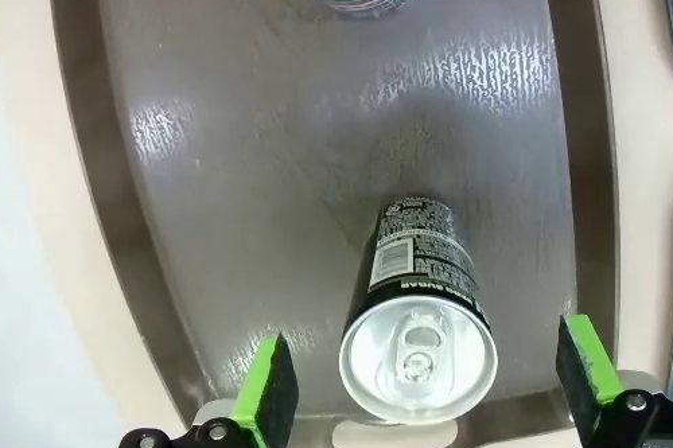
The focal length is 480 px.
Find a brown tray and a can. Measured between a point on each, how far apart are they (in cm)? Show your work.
Brown tray: at (248, 123), depth ~ 25.0 cm
Can: at (419, 359), depth ~ 15.2 cm
Gap across the image ~ 13.1 cm
Depth gap = 25.0 - 15.2 = 9.8 cm
Straight-line distance = sqrt(gap across the image**2 + depth gap**2) = sqrt(13.1**2 + 9.8**2) = 16.4 cm
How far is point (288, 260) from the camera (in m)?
0.275
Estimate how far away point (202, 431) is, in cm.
9.2
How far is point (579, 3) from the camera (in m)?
0.216
